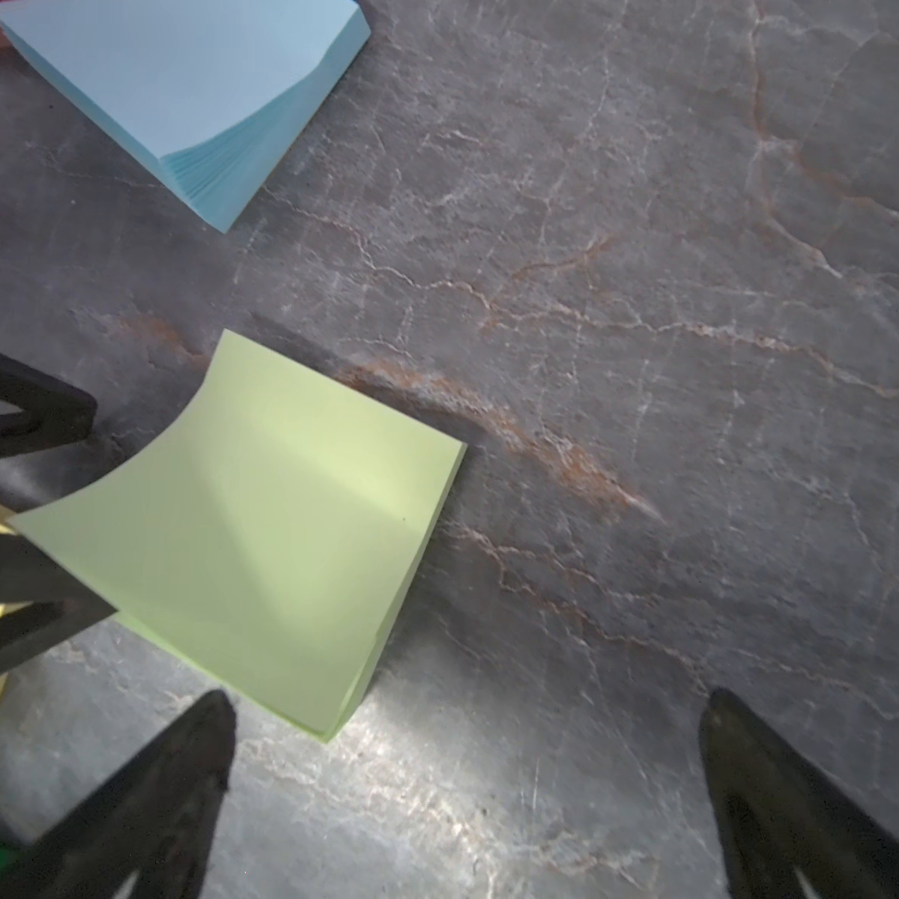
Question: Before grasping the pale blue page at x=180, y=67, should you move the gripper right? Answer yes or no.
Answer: no

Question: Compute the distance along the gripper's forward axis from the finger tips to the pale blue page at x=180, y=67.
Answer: 112 millimeters

